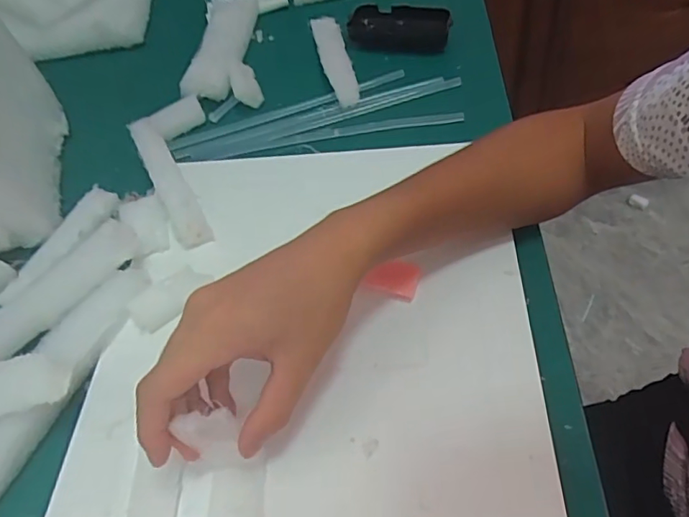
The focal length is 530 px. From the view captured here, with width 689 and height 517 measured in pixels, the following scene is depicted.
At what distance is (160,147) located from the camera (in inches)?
18.97

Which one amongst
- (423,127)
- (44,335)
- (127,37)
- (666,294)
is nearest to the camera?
(44,335)

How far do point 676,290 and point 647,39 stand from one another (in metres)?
0.58

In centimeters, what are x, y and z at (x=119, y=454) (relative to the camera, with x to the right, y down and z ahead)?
(-13.7, 12.2, 35.4)

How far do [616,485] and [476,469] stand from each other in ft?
0.86

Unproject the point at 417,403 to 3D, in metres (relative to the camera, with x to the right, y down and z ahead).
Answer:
(0.048, 0.092, 0.333)

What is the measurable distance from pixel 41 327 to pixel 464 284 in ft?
0.96

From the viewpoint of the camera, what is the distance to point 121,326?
1.311ft

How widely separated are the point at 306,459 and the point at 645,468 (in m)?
0.35

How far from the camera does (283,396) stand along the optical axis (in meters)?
0.29

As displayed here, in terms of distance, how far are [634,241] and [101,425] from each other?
4.042ft

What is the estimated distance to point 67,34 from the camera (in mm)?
640

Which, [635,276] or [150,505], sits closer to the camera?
[150,505]

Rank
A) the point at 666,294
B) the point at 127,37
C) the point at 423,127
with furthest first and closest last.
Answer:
the point at 666,294 → the point at 127,37 → the point at 423,127

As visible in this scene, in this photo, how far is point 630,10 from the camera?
2.973 feet

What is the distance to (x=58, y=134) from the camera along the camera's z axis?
1.805 ft

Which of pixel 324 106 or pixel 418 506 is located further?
pixel 324 106

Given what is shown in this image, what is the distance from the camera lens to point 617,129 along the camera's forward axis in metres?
0.33

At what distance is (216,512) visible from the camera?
31.5cm

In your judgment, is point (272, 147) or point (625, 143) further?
point (272, 147)

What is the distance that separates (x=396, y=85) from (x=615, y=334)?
87.7 centimetres

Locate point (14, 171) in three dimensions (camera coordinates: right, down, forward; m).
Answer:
(-0.252, -0.068, 0.450)

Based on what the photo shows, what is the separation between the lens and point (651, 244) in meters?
1.21
